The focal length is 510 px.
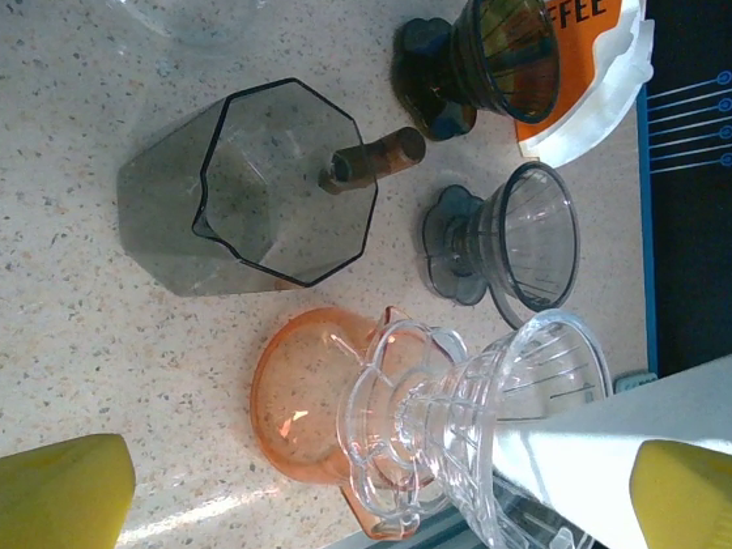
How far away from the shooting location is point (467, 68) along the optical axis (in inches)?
13.15

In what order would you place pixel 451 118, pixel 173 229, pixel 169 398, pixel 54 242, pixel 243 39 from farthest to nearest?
pixel 451 118 > pixel 243 39 > pixel 169 398 > pixel 54 242 > pixel 173 229

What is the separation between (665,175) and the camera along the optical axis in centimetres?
72.4

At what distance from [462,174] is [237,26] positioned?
0.702 feet

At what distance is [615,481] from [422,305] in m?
0.24

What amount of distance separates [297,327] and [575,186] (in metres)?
0.40

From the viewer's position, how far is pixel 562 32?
432 millimetres

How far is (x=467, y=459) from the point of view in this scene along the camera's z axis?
0.17 metres

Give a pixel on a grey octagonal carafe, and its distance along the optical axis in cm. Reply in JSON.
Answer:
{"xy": [256, 200], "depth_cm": 29.9}

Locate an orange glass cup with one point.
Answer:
[297, 396]

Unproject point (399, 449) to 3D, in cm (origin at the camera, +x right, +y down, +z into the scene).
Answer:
(1.6, 8.1, 23.5)

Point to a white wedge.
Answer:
(647, 435)

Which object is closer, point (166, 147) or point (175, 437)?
point (166, 147)

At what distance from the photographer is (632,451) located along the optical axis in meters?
0.16

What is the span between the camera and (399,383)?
0.24 m

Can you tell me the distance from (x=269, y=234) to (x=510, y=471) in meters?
0.19

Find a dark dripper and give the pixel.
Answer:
(490, 58)

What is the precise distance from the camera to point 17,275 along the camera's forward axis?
22.0 cm

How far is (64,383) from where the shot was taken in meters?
0.23

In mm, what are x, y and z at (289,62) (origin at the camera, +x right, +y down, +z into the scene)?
(-48, -133, 318)

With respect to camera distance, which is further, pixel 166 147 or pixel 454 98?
pixel 454 98

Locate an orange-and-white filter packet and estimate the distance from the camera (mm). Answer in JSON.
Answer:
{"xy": [595, 30], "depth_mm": 413}

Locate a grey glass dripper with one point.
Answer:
(510, 246)
